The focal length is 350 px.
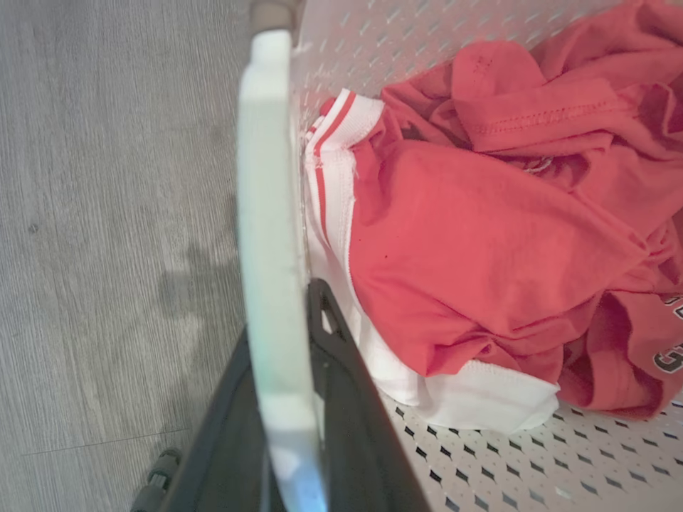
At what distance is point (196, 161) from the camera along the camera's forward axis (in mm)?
343

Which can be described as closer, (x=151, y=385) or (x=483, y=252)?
(x=483, y=252)

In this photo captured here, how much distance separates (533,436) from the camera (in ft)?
0.635

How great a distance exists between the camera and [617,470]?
0.569 ft

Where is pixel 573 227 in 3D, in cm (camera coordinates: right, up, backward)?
(10.8, 1.3, -17.1)

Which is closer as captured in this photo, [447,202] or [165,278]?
[447,202]

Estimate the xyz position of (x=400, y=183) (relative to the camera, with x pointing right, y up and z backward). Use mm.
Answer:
(27, 33, -162)

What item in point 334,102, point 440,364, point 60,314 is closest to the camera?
point 334,102

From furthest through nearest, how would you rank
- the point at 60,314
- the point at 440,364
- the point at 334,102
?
the point at 60,314 → the point at 440,364 → the point at 334,102

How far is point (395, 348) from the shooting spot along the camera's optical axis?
17.8 cm

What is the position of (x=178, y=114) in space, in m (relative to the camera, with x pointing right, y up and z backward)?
(-0.166, 0.145, -0.337)

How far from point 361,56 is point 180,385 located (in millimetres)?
351

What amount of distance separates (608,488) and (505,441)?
0.148ft

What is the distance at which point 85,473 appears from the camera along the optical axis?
1.117 ft

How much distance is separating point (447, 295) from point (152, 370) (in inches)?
12.47

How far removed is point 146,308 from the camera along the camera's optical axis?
34.0cm

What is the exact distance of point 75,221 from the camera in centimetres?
32.4

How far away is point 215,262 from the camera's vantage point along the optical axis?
351mm

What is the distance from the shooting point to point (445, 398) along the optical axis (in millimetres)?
193

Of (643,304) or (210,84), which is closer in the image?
(643,304)

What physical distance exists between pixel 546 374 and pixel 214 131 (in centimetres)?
34.1

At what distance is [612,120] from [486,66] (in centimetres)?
6.1

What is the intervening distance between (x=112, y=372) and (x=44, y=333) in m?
0.080
